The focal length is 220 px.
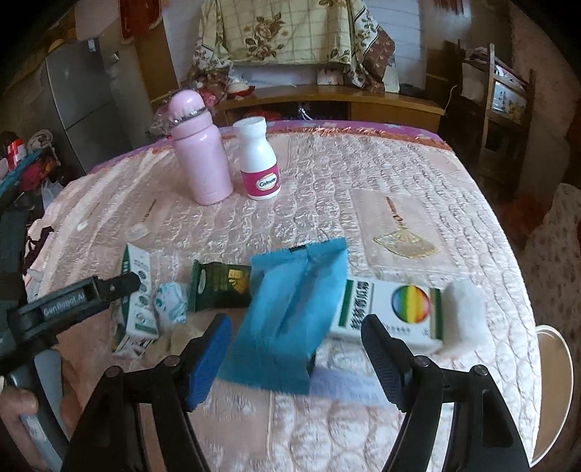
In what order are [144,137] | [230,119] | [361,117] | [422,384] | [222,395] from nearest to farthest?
[422,384] < [222,395] < [361,117] < [230,119] < [144,137]

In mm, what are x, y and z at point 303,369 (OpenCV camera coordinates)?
(6, 60, 107)

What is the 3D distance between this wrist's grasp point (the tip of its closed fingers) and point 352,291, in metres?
0.059

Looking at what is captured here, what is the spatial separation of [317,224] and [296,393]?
0.189 metres

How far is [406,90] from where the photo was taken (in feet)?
3.170

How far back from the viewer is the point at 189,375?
0.214 ft

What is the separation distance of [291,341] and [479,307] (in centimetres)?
14.8

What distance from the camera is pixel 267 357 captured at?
0.378 ft

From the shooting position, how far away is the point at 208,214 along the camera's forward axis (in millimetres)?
293

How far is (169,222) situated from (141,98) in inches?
76.58

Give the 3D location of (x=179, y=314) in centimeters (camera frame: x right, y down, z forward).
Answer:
(-10.0, 5.2, 17.5)

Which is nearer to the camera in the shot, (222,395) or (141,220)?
(222,395)

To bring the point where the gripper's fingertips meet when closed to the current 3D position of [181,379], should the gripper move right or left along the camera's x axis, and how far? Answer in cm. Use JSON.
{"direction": "left", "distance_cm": 4.2}

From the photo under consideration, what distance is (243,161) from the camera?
0.842 feet

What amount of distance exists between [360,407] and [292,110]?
1.403 meters

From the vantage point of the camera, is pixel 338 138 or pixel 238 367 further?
pixel 338 138

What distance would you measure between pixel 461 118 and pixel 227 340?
5.012 feet

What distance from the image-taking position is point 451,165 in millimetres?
332

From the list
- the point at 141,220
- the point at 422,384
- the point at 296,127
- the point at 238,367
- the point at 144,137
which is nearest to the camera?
the point at 422,384

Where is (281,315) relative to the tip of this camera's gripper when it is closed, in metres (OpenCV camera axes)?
(-0.008, 0.001, 0.005)

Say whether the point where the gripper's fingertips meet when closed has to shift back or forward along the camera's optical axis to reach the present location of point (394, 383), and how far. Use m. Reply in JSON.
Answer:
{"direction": "back", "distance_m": 0.062}

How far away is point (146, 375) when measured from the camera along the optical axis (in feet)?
0.208

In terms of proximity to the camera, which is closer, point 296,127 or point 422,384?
point 422,384

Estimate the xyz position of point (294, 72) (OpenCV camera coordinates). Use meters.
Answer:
(0.009, -1.196, 1.098)

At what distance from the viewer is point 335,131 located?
1.433 ft

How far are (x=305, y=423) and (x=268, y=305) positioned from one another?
3.76 inches

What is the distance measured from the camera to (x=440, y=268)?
7.88 inches
